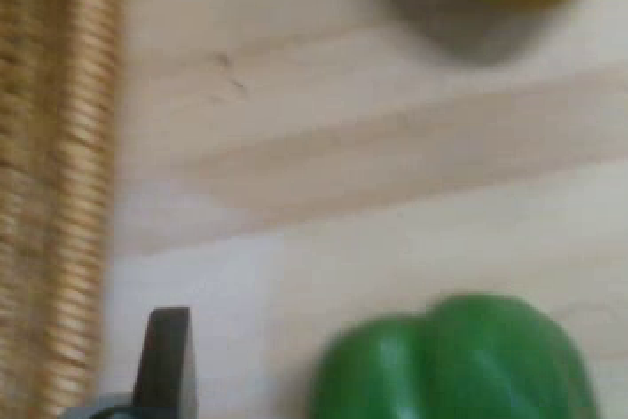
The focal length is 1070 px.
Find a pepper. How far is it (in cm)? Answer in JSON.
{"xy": [460, 411], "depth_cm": 24.1}
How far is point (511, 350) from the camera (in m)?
0.242
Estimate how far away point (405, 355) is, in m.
0.252
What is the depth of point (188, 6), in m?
0.305
